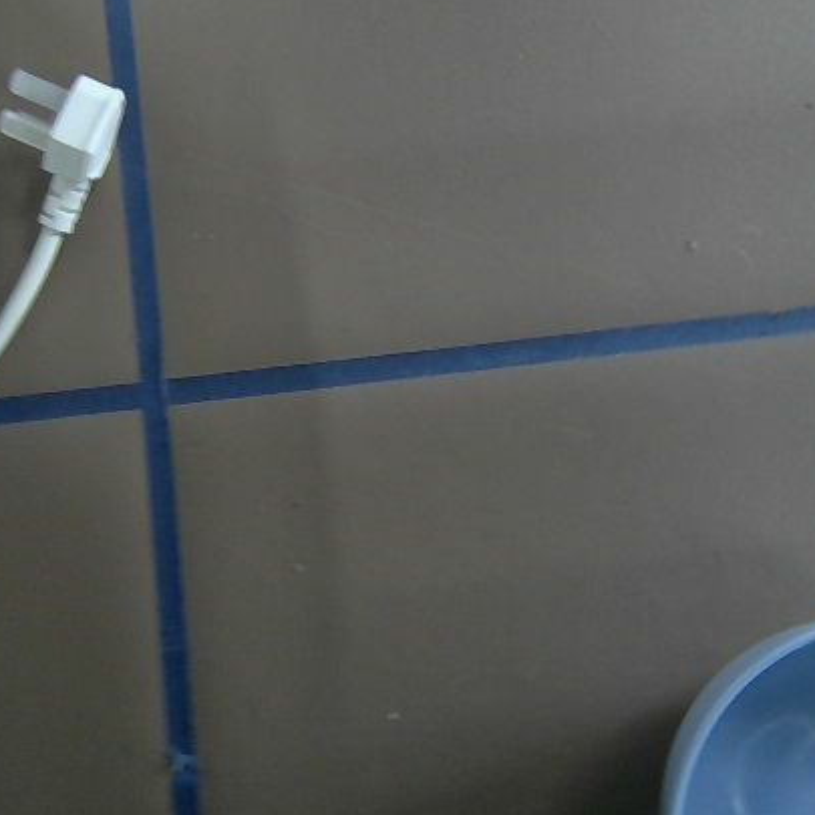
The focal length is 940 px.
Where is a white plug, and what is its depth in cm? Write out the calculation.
Position in the image: (75, 143)
Edge pixels: (2, 134), (107, 163)
Size in the image = sqrt((107 - 2)**2 + (163 - 134)**2) = 109 px
Real size ~ 4.0 cm
Distance from the camera = focal length * real size / size in the image = 940 * 4.0 / 109 = 34.5 cm
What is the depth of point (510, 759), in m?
0.338
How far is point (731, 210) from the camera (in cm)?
35.5
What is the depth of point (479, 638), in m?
0.341
